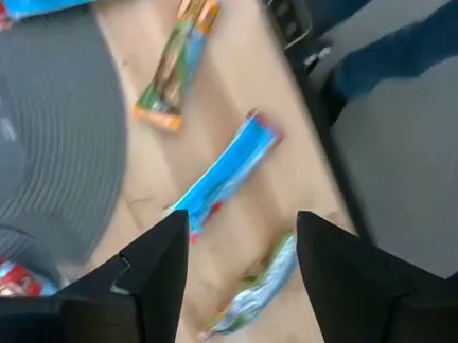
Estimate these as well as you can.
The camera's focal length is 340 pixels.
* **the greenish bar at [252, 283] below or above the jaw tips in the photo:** Below.
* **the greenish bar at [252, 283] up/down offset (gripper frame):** Down: 145mm.
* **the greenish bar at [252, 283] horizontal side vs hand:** Right.
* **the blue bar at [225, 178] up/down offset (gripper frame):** Down: 53mm.
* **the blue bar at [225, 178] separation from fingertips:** 179mm.
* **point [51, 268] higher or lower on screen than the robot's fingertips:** Lower.
